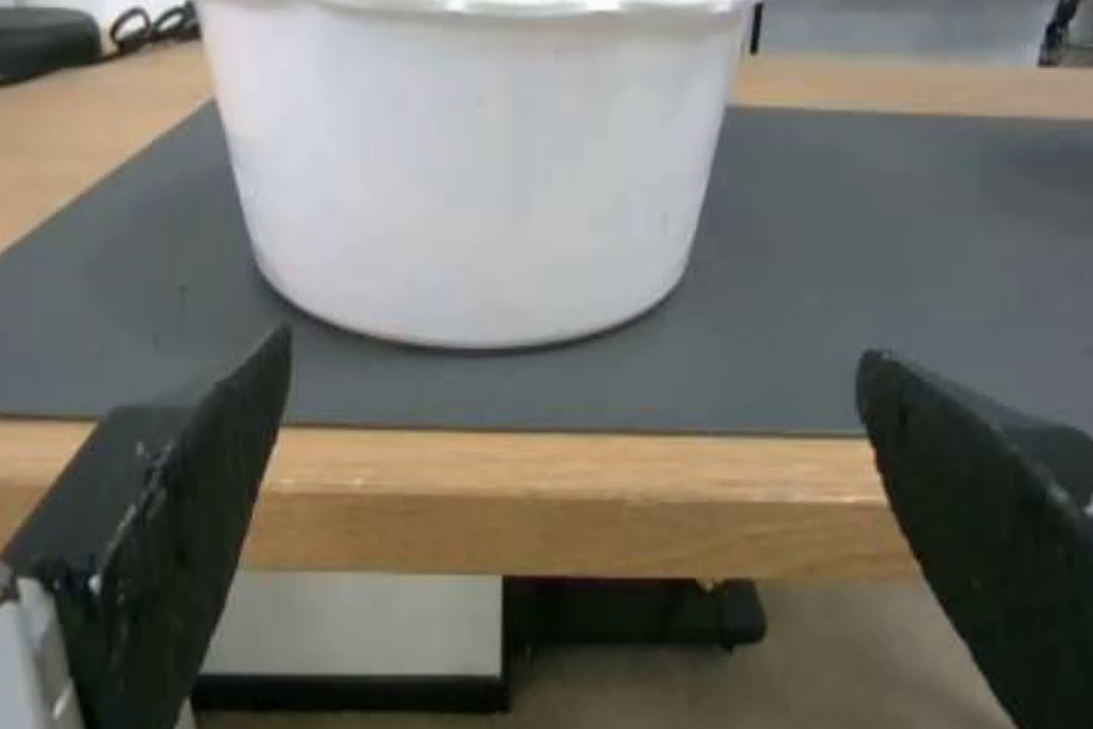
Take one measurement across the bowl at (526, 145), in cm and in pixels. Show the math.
True size: about 18.2 cm
Edges: (223, 134), (715, 153)
Size in the image = sqrt((715 - 223)^2 + (153 - 134)^2) = 492 px
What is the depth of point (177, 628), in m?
0.090
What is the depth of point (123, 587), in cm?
7.9
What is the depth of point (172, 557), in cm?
8.9
